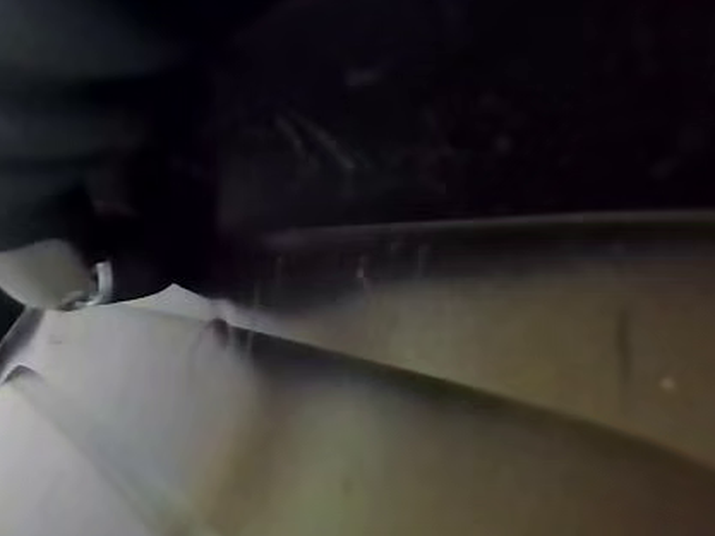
How far away from the viewer does the spot at pixel (484,262) sit? Roughly is fine. around 4 in
Find the depth of the spot at pixel (148,487). Roughly is fine. around 6 in
If you measured from the camera, would the spot at pixel (513,221) or the spot at pixel (573,524) be closer? the spot at pixel (573,524)
What distance is the spot at pixel (378,84) from the camera at? Roughly is fine. around 4 in
Tell me how far it is between the spot at pixel (573,524) and the spot at pixel (378,84). Roughly is fine. around 3 in
